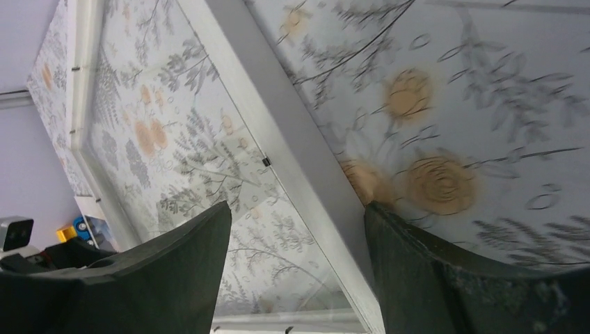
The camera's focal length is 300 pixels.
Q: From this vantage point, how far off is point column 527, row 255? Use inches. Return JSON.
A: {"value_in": 4.4}
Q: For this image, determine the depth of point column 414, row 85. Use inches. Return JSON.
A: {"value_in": 4.6}
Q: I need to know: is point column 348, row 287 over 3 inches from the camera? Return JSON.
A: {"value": true}
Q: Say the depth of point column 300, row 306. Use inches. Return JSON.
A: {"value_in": 8.9}
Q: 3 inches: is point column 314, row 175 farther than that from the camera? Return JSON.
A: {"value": true}
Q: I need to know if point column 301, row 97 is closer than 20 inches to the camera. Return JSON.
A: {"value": true}
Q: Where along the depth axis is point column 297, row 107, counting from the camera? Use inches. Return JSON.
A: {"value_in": 6.2}
